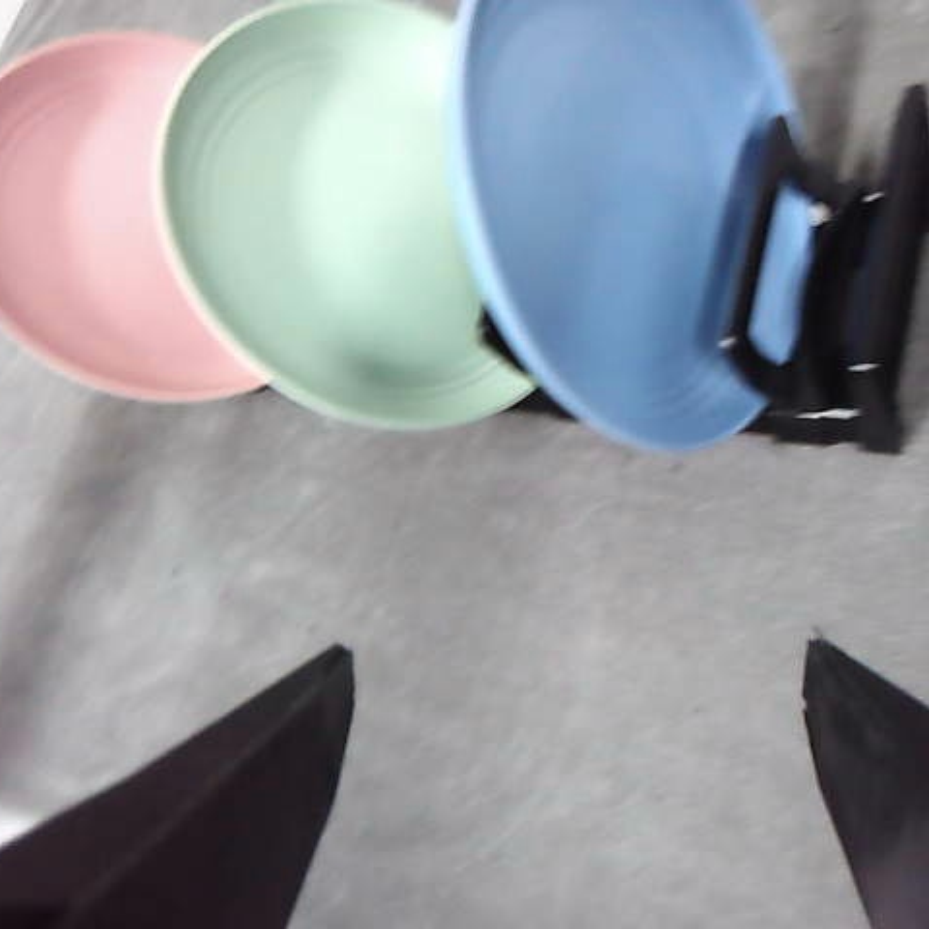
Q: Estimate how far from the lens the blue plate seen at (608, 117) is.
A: 33.2 cm
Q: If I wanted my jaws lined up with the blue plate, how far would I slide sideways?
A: right: 1.2 cm
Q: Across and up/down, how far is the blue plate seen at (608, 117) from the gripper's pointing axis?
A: right: 1.2 cm, up: 7.4 cm
